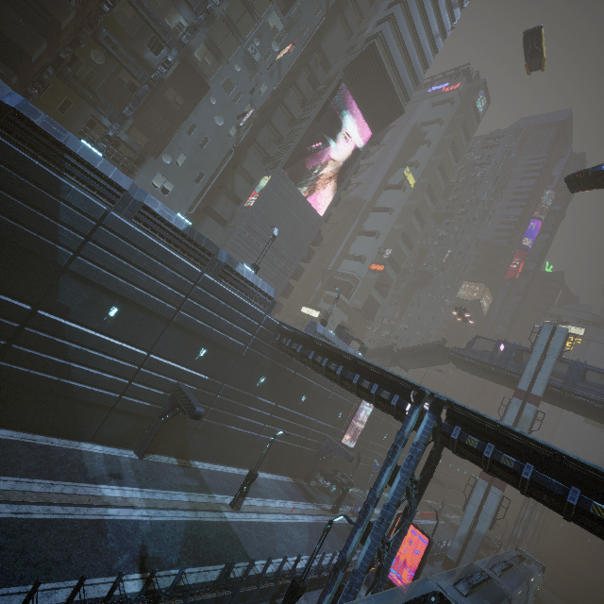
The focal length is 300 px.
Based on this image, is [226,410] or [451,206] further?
[451,206]

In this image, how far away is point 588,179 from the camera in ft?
72.3

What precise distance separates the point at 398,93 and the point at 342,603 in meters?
48.5

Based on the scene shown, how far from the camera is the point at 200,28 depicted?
1003 inches

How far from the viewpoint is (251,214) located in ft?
108

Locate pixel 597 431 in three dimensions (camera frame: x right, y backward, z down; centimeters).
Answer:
(7219, -7369, 3166)

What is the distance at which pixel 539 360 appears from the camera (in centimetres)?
3253

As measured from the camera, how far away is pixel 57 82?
879 inches

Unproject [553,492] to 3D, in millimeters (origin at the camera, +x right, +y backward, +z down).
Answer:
(9122, -10953, 6897)

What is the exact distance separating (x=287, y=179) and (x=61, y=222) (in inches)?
970

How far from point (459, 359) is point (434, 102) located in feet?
205

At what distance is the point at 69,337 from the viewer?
15.8m

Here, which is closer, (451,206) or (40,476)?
(40,476)

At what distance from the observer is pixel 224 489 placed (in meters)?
20.9

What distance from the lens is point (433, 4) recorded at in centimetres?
3950

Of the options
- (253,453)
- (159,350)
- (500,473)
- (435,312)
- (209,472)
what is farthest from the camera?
(435,312)

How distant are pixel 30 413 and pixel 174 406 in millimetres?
6901

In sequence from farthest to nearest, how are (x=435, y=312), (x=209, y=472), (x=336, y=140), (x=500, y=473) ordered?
(x=435, y=312) > (x=336, y=140) > (x=209, y=472) > (x=500, y=473)

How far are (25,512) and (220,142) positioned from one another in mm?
30923

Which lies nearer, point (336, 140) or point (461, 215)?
point (336, 140)

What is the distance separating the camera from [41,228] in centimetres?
1413

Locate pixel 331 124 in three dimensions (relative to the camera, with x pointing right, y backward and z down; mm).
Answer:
(5411, -54969, -32380)

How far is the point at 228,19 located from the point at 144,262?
89.0 ft
